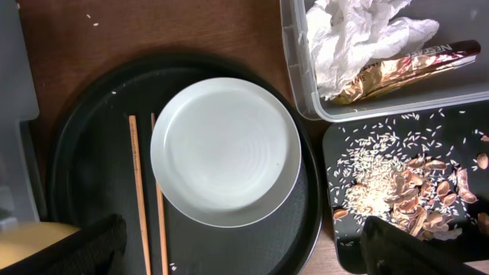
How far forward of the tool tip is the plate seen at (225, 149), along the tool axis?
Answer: The approach-axis offset between the TCP and the plate seen at (225, 149) is 21.8 centimeters.
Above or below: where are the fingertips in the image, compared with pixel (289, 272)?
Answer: In the image, the fingertips are above pixel (289, 272).
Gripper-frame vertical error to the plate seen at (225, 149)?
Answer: The up/down move of the end effector in its own frame that lines it up with the plate seen at (225, 149) is 8.0 centimeters down.
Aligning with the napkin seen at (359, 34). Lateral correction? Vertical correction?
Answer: Depth aside, aligning with the napkin seen at (359, 34) needs a move of 12.2 centimeters right and 6.1 centimeters up.
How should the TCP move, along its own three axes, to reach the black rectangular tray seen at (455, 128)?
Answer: Using the gripper's own axes, the move from the fingertips to the black rectangular tray seen at (455, 128) is 27.3 centimeters right, 5.1 centimeters down and 22.2 centimeters forward.
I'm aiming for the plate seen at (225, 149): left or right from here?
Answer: To reach the plate seen at (225, 149), the hand has to go left.
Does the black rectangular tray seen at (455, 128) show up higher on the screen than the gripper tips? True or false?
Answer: True.
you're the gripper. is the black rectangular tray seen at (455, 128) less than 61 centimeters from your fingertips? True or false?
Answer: true
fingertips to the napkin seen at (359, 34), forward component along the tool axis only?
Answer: Ignoring sideways offset, the napkin seen at (359, 34) is ahead of the fingertips along the tool axis by 21.0 centimeters.
